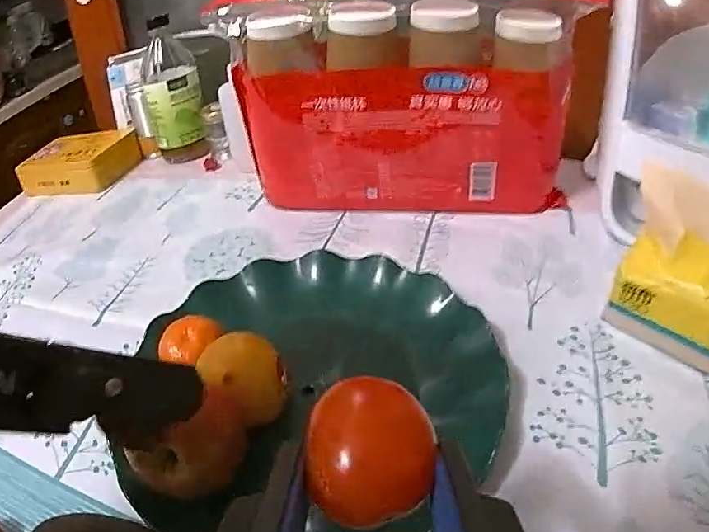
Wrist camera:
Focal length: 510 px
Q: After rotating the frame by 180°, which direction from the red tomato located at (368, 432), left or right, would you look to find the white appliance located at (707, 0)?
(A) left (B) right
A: A
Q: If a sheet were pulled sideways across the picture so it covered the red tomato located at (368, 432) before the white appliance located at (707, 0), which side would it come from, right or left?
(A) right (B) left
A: B
